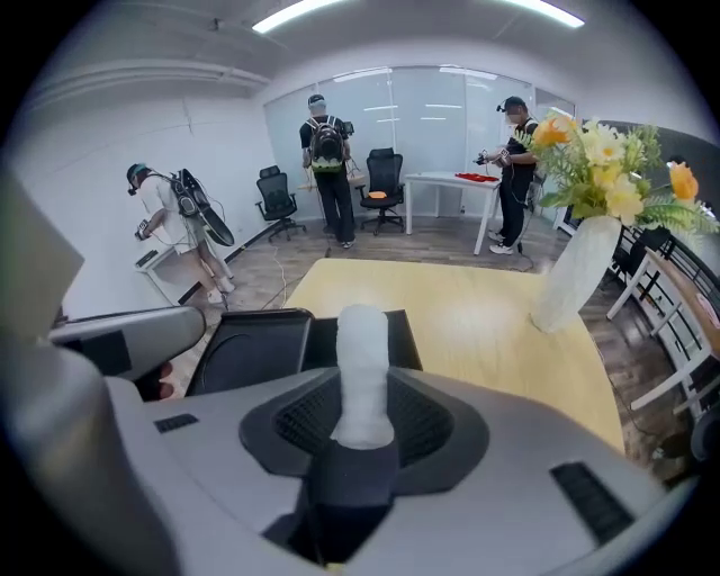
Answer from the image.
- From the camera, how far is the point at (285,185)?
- Estimated at 236 cm.
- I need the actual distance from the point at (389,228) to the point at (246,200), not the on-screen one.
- About 238 cm.
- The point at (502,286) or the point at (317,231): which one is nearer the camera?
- Closer: the point at (502,286)
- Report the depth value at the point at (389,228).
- Around 231 cm.
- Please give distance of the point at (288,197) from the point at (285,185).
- 21 cm or so.
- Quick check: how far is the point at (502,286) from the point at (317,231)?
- About 264 cm.
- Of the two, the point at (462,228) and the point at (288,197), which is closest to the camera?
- The point at (462,228), by the look of it.
